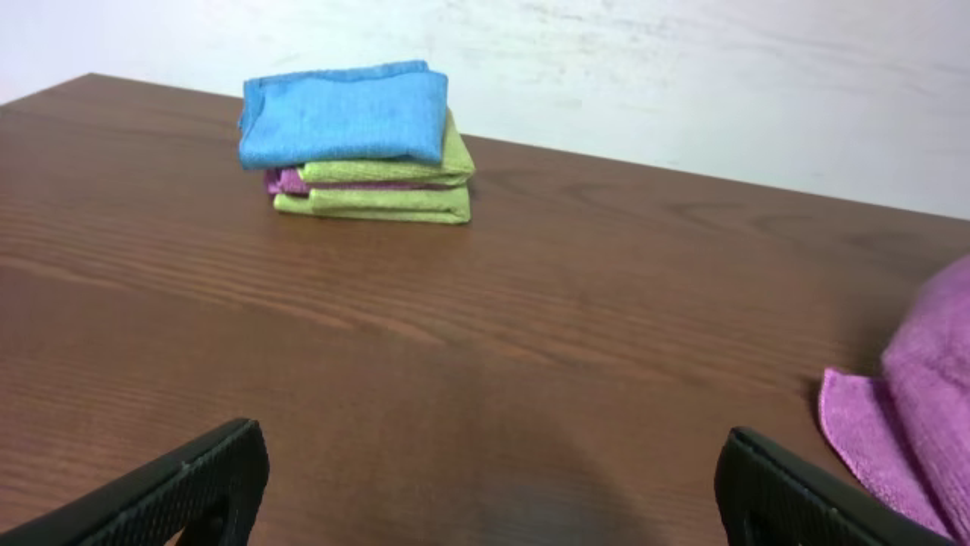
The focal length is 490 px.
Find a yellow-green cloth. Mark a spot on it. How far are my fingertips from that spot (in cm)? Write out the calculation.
Where the fingertips would meet: at (483, 448), depth ≈ 9.5 cm
Yellow-green cloth: at (413, 205), depth ≈ 42.9 cm
Forward = object depth - fingertip depth = 42.9 - 9.5 = 33.4 cm
Right of the fingertips ≈ -6.5 cm
Down from the fingertips ≈ -9.3 cm
Straight-line distance = sqrt(forward^2 + right^2 + down^2) = sqrt(33.4^2 + (-6.5)^2 + (-9.3)^2) = 35.3 cm
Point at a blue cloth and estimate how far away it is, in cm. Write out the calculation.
Position in the image: (361, 112)
Opposite edges: (240, 119), (446, 110)
Apparent size = sqrt((446 - 240)^2 + (119 - 110)^2) = 206 px
True size ≈ 17.2 cm
Distance from the camera = focal length * true size / apparent size = 490 * 17.2 / 206 = 40.9 cm
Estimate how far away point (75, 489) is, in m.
0.228
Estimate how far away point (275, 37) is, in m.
0.592
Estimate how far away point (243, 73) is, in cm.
61.7
